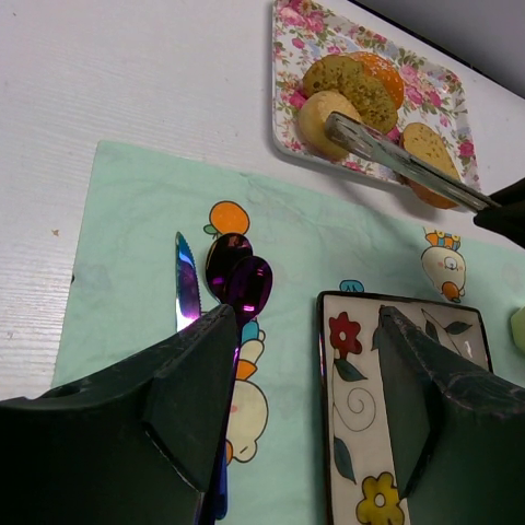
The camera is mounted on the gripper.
Find a floral tray and give the pixel. (Use 'N/A' if it's out of view.) Answer: (291, 22)
If the hand keeps moving straight where it points, how far until the fingertips are level with the bread roll seen at (321, 109)? (Use 'N/A' if it's out of view.) Answer: 30.0 centimeters
